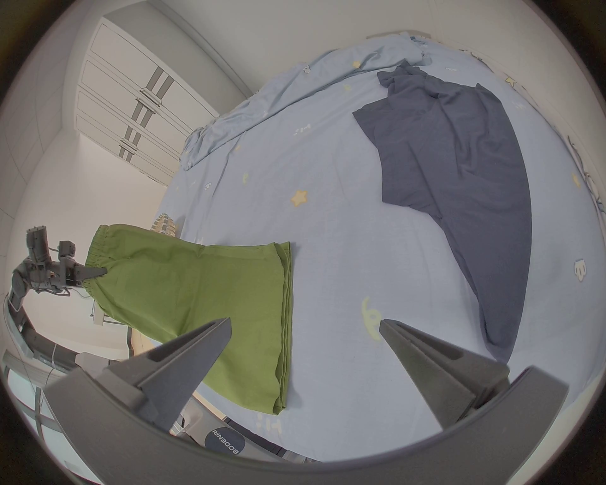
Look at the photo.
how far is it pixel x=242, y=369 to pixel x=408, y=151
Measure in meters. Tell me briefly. My estimate is 0.442 metres.
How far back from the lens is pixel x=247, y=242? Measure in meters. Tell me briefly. Close to 0.324 metres.
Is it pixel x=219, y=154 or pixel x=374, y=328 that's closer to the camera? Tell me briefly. Pixel x=374, y=328, I think.
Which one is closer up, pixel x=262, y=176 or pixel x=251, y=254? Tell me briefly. Pixel x=251, y=254 is the nearer one.
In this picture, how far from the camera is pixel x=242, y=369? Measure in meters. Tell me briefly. That's 0.212 metres.
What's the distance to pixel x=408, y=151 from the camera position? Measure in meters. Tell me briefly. Around 0.215 metres.
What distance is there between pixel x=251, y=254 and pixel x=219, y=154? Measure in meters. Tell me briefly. Around 0.611 metres, point to point.
